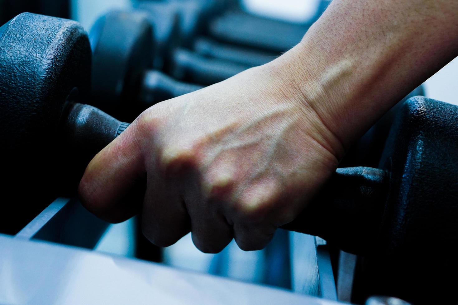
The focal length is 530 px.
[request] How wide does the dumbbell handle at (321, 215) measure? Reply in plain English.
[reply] 0.030 m, roughly.
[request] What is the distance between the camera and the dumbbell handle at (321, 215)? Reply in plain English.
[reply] 0.200 m or so.
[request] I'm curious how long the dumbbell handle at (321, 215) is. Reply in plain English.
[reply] around 0.125 m
